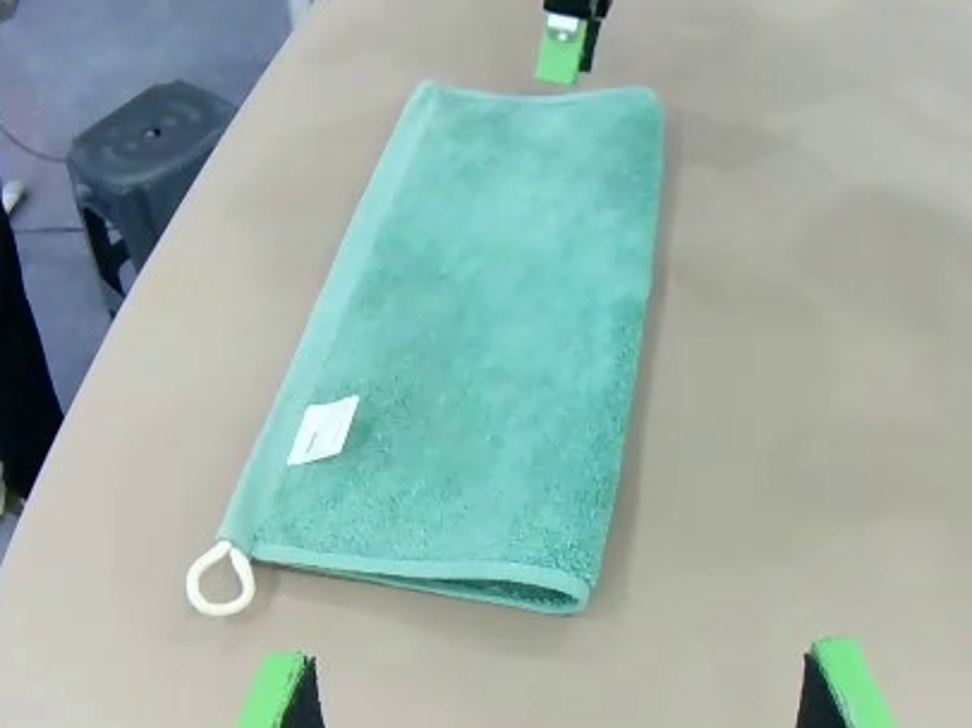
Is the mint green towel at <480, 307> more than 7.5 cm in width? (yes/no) yes
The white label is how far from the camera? 39.4 cm
